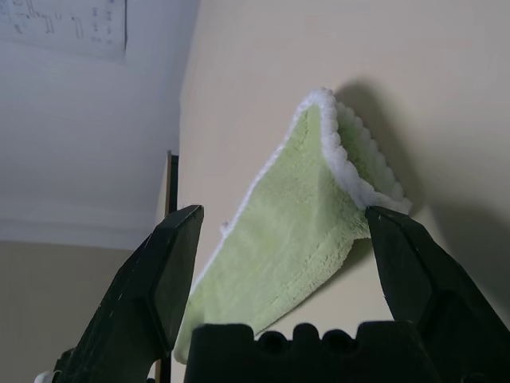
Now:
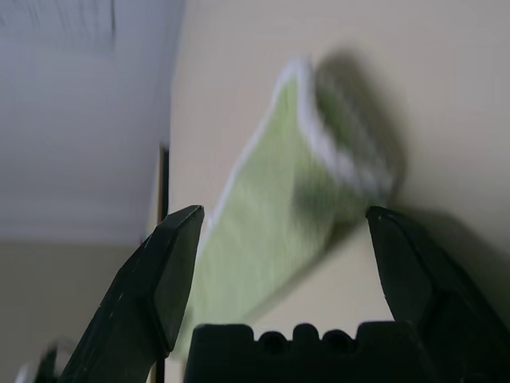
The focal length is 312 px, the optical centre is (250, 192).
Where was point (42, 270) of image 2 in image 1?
[48, 274]
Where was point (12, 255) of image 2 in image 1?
[19, 258]
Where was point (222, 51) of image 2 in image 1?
[238, 67]
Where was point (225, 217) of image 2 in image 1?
[241, 229]
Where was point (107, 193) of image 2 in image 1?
[114, 198]
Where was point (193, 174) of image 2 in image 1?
[205, 184]
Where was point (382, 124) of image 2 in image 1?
[399, 153]
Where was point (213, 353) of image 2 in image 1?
on the gripper
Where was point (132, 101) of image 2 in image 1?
[142, 109]
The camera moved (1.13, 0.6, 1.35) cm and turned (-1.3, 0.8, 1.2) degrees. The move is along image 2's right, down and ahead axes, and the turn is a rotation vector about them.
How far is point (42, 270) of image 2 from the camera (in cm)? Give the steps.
In image 1: (48, 274)
Lens distortion: small
Corrected for the turn = (48, 274) rotated by (1.3, -0.8, -1.2) degrees = (45, 271)
Disparity in x = 45 - 42 = 3 px, too small to triangulate
Depth: about 216.1 cm
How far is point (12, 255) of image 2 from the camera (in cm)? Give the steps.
In image 1: (19, 258)
Lens distortion: small
Corrected for the turn = (19, 258) rotated by (1.3, -0.8, -1.2) degrees = (15, 256)
Disparity in x = 15 - 12 = 3 px, too small to triangulate
Depth: about 216.6 cm
